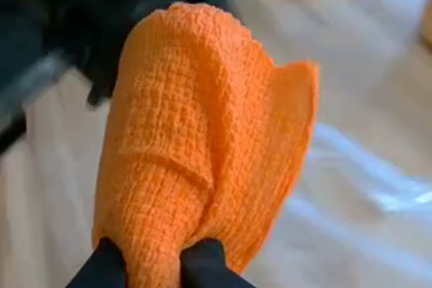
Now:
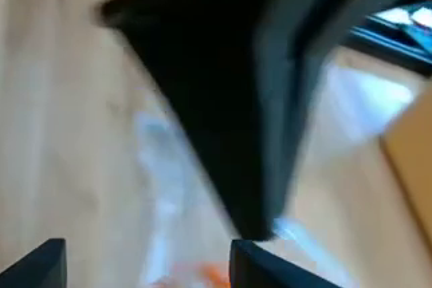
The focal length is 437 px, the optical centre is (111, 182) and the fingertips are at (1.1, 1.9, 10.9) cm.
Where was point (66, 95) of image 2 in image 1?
[88, 160]
